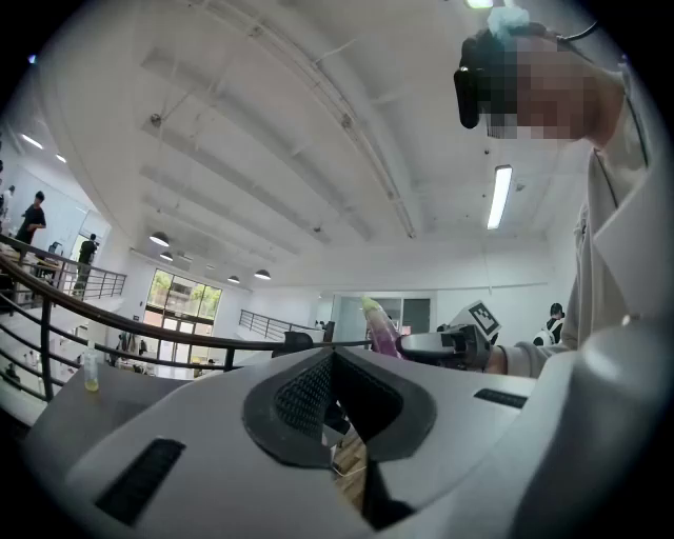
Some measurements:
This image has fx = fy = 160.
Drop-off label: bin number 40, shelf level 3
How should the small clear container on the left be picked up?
Grip it gently around its sides and keep it upright so nothing inside spills.
Report the depth value at the spot at [216, 254]. [m] No need to be exact. Format: JSON
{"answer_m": 6.3}
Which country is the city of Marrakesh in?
Morocco
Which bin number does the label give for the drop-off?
The label gives bin number 40.
How far off is the spot seen at [378, 324] from whoever took this picture? [m] No need to be exact. Format: JSON
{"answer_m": 0.2}
Camera-to-spot at [355, 173] range? [m] No need to be exact. Format: JSON
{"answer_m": 2.6}
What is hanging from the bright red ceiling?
The ceiling is white rather than red, and lamps hang from it.
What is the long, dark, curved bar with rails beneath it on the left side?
It is a metal railing.
